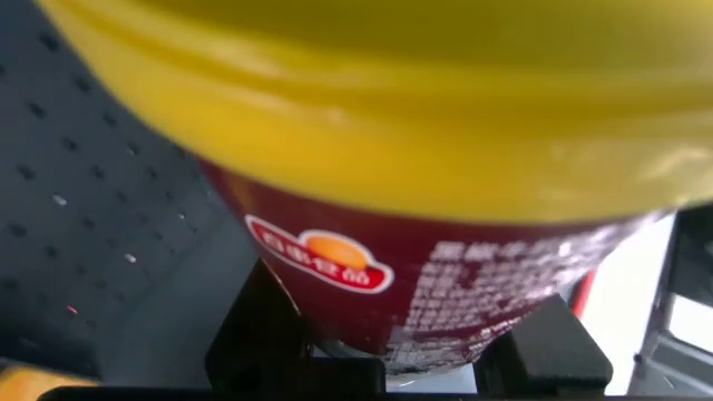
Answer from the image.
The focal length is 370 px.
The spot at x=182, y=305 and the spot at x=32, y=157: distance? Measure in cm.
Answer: 15.5 centimetres
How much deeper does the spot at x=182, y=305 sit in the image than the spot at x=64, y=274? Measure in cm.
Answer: 7.4 centimetres
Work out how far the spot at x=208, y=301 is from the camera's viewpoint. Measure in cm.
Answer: 29.3 centimetres
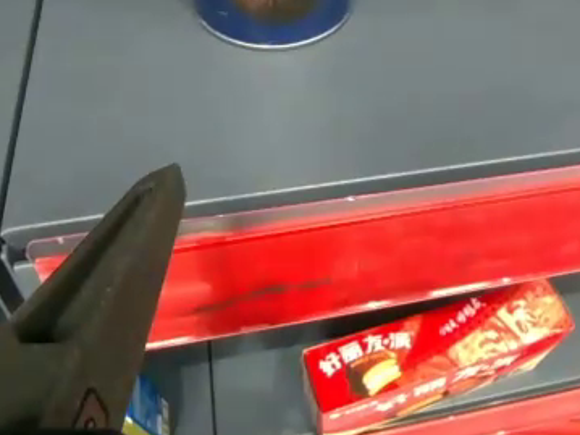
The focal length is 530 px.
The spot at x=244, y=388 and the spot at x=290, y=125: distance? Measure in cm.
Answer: 42.5 centimetres
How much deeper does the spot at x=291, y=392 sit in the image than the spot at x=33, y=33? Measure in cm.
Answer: 32.9 centimetres
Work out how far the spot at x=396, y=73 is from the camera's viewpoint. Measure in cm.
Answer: 20.1 centimetres
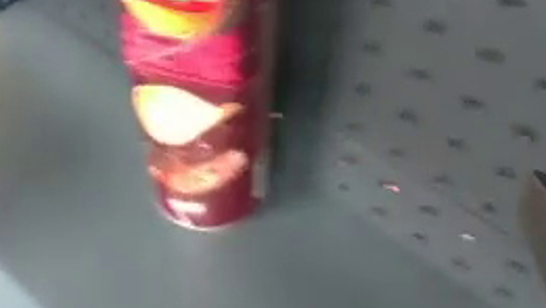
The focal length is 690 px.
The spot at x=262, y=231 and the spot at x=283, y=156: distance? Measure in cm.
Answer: 4.8 centimetres
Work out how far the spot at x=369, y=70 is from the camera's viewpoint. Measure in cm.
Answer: 31.2 centimetres
